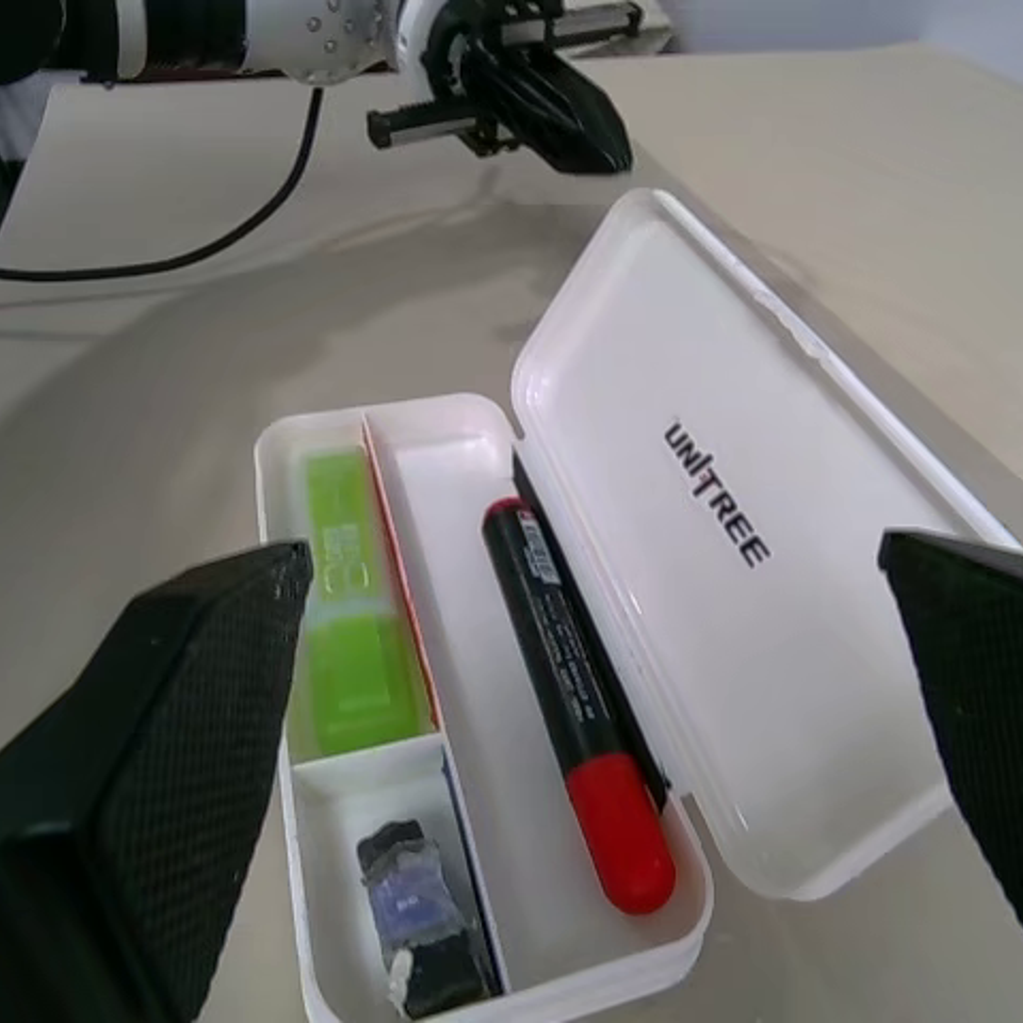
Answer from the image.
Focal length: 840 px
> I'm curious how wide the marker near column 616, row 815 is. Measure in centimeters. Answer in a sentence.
A grasp on the marker near column 616, row 815 requires a jaw opening of about 1.5 cm.
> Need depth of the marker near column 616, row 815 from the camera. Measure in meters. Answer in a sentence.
The distance from the camera to the marker near column 616, row 815 is 0.182 m.
